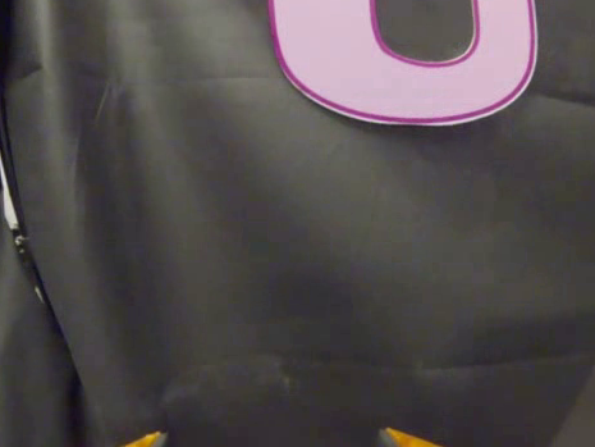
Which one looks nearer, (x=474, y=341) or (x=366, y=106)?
(x=366, y=106)

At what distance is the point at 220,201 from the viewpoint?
0.948 ft

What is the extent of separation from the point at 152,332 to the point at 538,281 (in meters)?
0.32

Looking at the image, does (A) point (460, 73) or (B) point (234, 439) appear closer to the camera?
(A) point (460, 73)

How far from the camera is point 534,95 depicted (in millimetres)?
258

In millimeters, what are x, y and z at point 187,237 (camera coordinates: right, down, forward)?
(-79, 11, 295)

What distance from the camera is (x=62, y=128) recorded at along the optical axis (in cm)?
25.7

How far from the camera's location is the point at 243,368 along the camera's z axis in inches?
12.77

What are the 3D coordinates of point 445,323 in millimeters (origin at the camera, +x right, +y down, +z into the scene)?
(122, 90, 318)

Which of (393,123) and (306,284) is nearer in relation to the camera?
(393,123)

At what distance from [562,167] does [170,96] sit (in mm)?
291

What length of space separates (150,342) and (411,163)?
0.25 m

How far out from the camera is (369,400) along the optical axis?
33.1 centimetres

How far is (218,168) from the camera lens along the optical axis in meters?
0.28

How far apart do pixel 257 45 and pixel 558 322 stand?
0.36 metres

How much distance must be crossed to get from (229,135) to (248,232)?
79 mm

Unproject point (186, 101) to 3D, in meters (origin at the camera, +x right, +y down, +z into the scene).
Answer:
(-0.074, -0.096, 0.268)

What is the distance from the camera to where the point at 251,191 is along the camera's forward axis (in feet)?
0.94

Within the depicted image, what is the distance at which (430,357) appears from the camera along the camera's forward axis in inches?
12.80

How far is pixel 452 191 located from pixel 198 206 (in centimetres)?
18.0

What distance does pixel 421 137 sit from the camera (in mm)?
273
